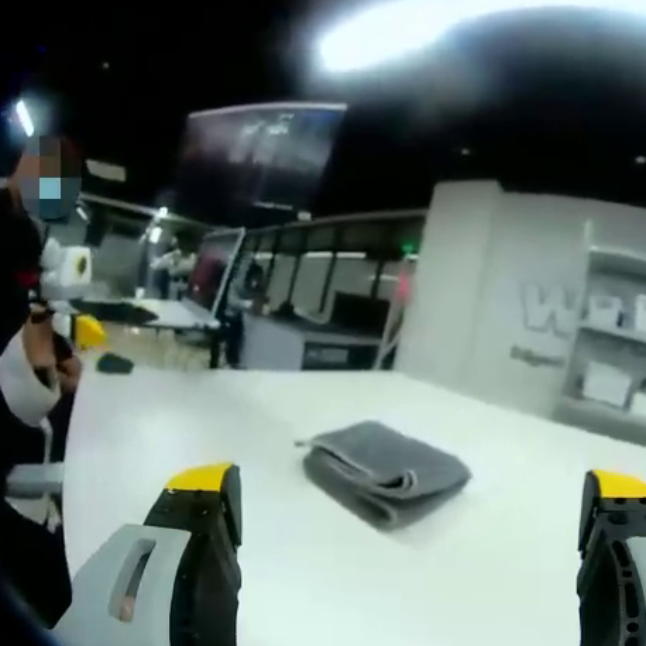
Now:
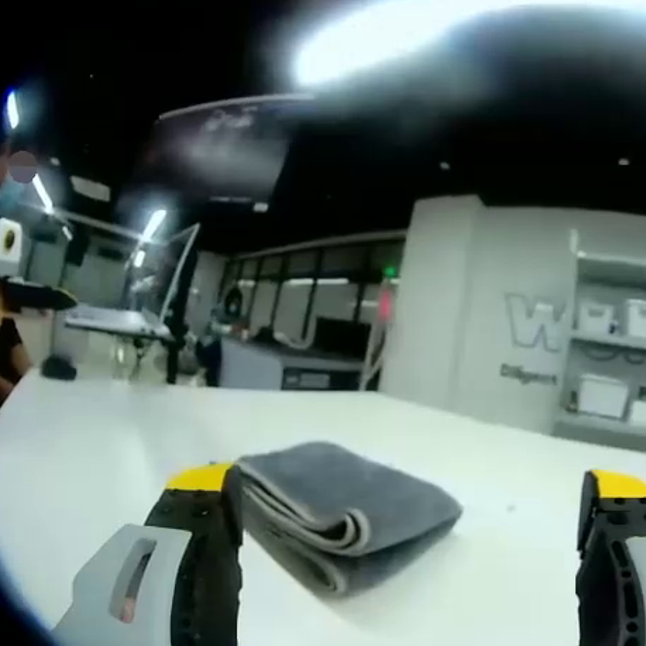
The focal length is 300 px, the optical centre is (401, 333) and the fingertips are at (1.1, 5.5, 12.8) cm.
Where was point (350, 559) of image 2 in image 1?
[400, 502]
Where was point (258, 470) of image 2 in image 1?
[331, 444]
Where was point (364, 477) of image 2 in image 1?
[404, 448]
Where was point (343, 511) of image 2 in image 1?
[399, 471]
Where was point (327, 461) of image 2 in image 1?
[379, 437]
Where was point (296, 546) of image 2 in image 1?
[362, 494]
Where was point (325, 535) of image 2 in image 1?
[385, 486]
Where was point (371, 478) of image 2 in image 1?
[410, 449]
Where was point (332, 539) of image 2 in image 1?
[392, 488]
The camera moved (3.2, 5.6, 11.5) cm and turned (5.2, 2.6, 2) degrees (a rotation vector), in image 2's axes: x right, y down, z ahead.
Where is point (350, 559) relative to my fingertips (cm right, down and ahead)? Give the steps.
Match in image 1: (400, 502)
Lens distortion: too large to triangulate
Estimated depth ≈ 18.1 cm
Right of the camera ≈ -3.9 cm
Down from the camera ≈ 17.6 cm
From the fingertips = (right, down, depth) - fingertips = (-3.9, 17.6, 18.1) - (1.1, 5.5, 12.8) = (-5.0, 12.1, 5.3) cm
If I closed now, would that point be between the fingertips? no
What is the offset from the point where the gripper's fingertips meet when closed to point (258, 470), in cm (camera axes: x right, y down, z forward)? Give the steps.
Match in image 1: (331, 444)
Lens distortion: too large to triangulate
Estimated depth ≈ 24.4 cm
Right of the camera ≈ -13.8 cm
Down from the camera ≈ 13.3 cm
From the fingertips = (right, down, depth) - fingertips = (-13.8, 13.3, 24.4) - (1.1, 5.5, 12.8) = (-14.9, 7.8, 11.6) cm
If I closed now, would that point be between the fingertips? no
